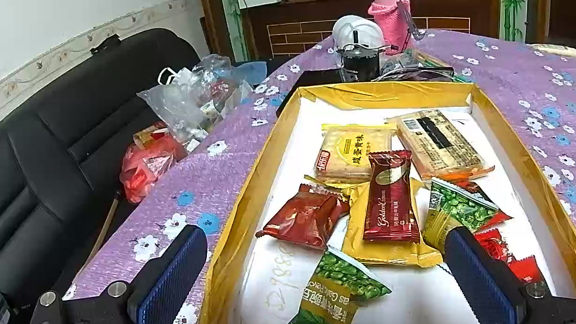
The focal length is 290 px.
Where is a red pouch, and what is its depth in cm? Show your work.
Pixel: (307, 219)
Opposite edges: (285, 202), (327, 240)
Span in pixels = sqrt((327 - 285)^2 + (240 - 202)^2) = 57 px
Physical span: about 4.0 cm
Distance = focal length * physical span / span in pixels = 290 * 4.0 / 57 = 20.4 cm
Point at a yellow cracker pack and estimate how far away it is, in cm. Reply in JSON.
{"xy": [354, 148], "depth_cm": 27.3}
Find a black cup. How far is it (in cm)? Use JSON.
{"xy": [361, 61], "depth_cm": 42.2}
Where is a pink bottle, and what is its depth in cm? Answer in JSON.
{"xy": [389, 7], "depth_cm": 51.6}
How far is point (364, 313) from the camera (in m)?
0.156
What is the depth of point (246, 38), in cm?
144.5
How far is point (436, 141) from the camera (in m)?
0.267
